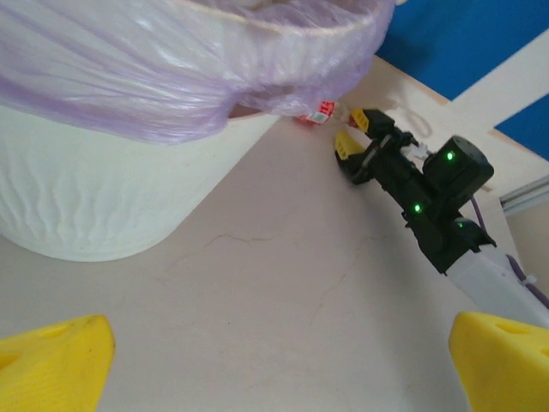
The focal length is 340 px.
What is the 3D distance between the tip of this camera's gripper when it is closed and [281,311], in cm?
32.1

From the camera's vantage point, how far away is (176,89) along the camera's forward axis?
4.70 inches

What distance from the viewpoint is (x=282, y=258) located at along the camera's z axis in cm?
43.5

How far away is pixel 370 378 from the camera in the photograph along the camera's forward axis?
0.420 meters

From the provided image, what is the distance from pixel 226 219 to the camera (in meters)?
0.419

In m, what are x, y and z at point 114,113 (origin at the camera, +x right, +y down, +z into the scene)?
(-0.060, -0.035, 0.126)

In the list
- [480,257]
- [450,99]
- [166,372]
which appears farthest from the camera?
[450,99]

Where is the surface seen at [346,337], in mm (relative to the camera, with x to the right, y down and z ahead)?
(91, 169, 430)

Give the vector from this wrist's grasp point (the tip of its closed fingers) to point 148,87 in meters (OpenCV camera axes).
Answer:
(-0.045, -0.076, 0.023)

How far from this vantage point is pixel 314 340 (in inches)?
15.95

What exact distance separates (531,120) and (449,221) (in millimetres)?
382

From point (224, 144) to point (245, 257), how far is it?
0.247m

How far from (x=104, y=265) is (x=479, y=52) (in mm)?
608

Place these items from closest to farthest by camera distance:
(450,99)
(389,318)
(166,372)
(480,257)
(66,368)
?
1. (66,368)
2. (166,372)
3. (480,257)
4. (389,318)
5. (450,99)

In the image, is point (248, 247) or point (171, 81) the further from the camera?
point (248, 247)

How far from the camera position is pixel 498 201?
32.62 inches

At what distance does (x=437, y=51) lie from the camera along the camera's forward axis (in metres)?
0.528

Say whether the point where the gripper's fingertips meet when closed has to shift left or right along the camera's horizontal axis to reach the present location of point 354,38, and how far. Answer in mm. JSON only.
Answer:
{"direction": "right", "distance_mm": 32}

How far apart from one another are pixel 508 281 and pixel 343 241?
207mm

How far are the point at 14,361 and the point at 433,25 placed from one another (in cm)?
59.3

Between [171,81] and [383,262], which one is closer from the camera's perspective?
[171,81]

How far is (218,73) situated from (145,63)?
0.078 feet

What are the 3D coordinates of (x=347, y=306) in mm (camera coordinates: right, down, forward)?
(98, 136, 452)

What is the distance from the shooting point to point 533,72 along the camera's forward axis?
1.817 ft

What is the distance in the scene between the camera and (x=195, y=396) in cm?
31.6

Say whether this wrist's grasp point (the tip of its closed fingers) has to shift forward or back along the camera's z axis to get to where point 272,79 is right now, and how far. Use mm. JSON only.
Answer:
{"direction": "forward", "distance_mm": 36}

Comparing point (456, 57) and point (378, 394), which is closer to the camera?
point (378, 394)
